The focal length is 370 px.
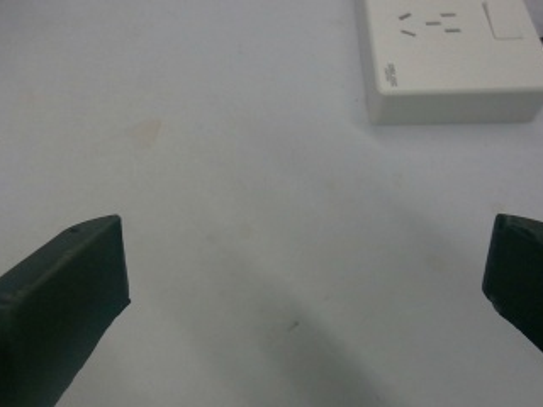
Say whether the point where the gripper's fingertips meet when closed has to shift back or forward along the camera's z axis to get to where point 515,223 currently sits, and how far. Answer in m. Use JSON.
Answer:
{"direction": "back", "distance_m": 0.030}

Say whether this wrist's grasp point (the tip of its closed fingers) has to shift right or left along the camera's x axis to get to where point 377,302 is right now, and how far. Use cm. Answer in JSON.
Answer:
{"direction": "right", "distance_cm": 3.7}

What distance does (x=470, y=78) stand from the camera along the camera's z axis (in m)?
0.179

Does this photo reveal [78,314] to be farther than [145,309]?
No

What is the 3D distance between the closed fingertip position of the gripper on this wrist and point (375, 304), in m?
0.070

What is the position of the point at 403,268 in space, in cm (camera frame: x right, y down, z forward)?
(5.9, 2.9, 16.5)

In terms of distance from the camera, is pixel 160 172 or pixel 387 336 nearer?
pixel 387 336

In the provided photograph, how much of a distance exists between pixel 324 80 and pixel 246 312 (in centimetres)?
14.2

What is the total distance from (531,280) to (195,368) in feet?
0.413

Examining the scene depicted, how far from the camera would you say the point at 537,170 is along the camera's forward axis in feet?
0.595

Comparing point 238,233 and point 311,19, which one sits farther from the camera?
point 311,19

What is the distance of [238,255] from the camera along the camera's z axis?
0.571 ft

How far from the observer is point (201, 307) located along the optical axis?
16.4 centimetres

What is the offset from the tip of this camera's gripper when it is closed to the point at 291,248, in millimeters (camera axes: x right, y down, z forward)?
(1, 15, 61)

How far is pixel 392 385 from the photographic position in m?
0.144

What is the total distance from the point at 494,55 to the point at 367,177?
0.291 feet

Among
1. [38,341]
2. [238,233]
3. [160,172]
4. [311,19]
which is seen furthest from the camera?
[311,19]

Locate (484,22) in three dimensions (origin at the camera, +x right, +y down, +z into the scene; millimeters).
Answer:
(114, -97, 197)

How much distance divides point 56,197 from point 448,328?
20.2 centimetres

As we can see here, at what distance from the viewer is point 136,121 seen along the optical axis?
8.62 inches

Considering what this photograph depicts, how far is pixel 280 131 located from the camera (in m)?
0.206

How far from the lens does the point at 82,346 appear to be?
7.2 centimetres

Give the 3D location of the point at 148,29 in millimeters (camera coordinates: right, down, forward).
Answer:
(-87, -123, 259)

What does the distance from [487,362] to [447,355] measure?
0.050 ft

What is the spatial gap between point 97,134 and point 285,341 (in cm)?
15.9

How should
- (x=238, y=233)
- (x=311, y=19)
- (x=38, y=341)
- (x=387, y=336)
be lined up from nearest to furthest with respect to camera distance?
(x=38, y=341), (x=387, y=336), (x=238, y=233), (x=311, y=19)

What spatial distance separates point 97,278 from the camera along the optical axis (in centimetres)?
7.6
